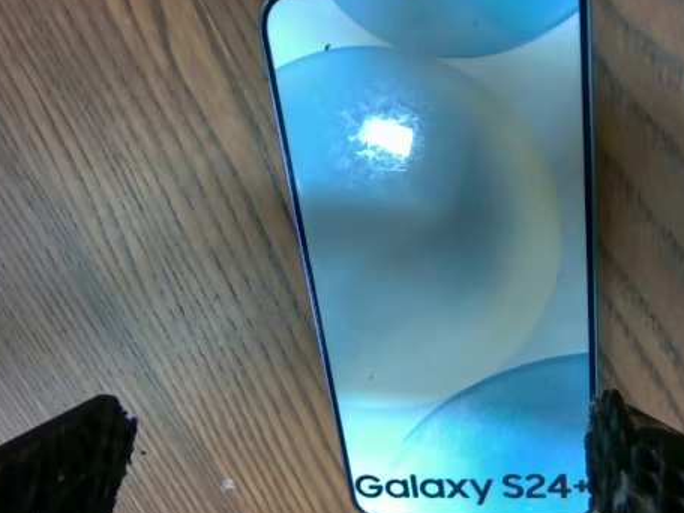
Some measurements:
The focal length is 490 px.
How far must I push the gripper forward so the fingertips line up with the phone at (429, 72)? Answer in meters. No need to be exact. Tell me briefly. Around 0.05 meters forward.
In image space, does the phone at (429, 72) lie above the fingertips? Yes.
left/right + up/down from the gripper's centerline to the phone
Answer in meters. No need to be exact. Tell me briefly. 0.02 meters right and 0.06 meters up, roughly.
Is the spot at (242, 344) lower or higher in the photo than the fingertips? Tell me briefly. In the photo, the spot at (242, 344) appears higher than the fingertips.
